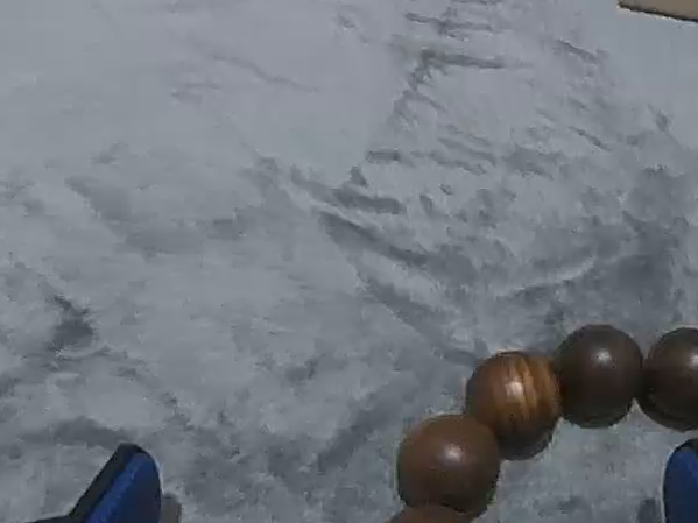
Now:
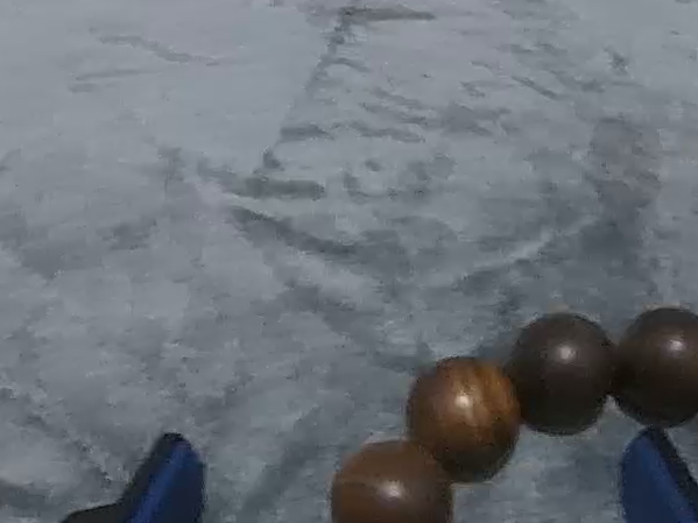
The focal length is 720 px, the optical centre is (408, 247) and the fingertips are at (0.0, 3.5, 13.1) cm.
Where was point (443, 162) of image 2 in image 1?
[505, 194]
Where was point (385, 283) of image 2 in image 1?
[452, 289]
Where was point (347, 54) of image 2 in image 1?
[426, 92]
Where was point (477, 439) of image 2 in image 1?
[525, 417]
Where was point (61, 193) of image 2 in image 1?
[164, 186]
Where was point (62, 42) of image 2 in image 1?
[163, 52]
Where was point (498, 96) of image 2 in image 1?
[555, 142]
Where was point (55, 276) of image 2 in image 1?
[156, 256]
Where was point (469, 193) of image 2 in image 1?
[526, 222]
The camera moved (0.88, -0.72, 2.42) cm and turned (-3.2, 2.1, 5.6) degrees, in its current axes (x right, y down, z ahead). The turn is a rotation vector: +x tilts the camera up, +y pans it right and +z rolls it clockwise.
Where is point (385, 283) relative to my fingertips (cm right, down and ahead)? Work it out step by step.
Same point in image 1: (452, 289)
Lens distortion: small
Corrected for the turn = (452, 289) rotated by (3.2, -2.1, -5.6) degrees = (427, 246)
Shift in x = 427 − 385 = 42 px
Pixels from centre = 427 − 408 = 19 px
Depth = (focal length × move right − pixels from centre × move ahead) ÷ shift = (720 × 0.88 − 19 × 2.42) ÷ 42 = (633.6 − 45.98) ÷ 42 = 587.62 ÷ 42 = 14.0 cm
Right of the camera = (x − centre x) × depth ÷ focal length = (385 − 408) × 14.0 ÷ 720 = -0.4 cm
Down from the camera = (y − centre y) × depth ÷ focal length = (283 − 247) × 14.0 ÷ 720 = 0.7 cm
Offset = (right, down, depth) − fingertips = (-0.4, 0.7, 14.0) − (0.0, 3.5, 13.1) = (-0.4, -2.8, 0.9) cm
Between the fingers? no
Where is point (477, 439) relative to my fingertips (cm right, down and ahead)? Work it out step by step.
Same point in image 1: (525, 417)
Lens distortion: small
Corrected for the turn = (525, 417) rotated by (3.2, -2.1, -5.6) degrees = (511, 364)
Shift in y = 364 − 439 = -75 px
Pixels from centre = 364 − 247 = 117 px
Depth = (focal length × move down − pixels from centre × move ahead) ÷ shift = (720 × (-0.72) − 117 × 2.42) ÷ (-75) = (-518.4 − 283.14) ÷ (-75) = -801.54 ÷ (-75) = 10.7 cm
Right of the camera ≈ 1.1 cm
Down from the camera ≈ 3.0 cm
Offset = (right, down, depth) − fingertips = (1.1, 3.0, 10.7) − (0.0, 3.5, 13.1) = (1.1, -0.5, -2.4) cm
Between the fingers? maybe
